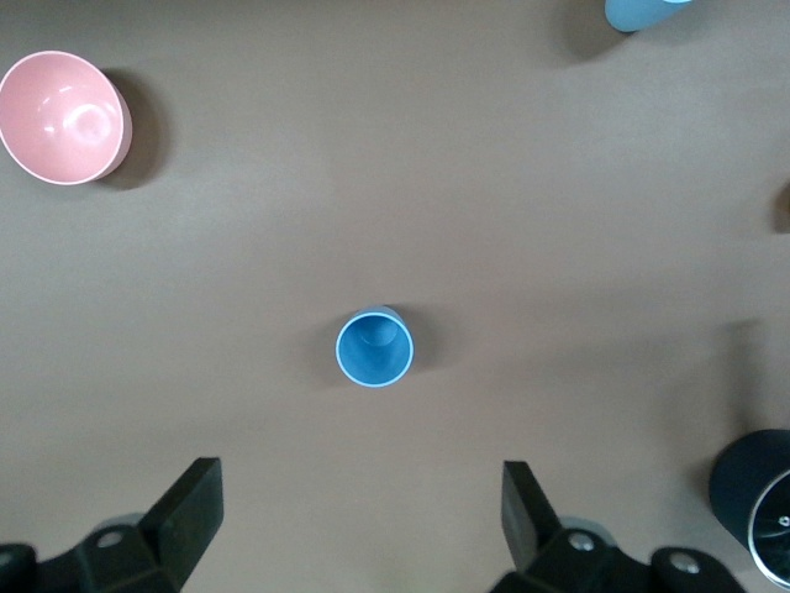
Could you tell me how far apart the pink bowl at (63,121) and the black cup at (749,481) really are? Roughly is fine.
89 cm
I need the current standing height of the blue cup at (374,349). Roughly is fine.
9 cm
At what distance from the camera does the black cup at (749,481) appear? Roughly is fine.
55 cm
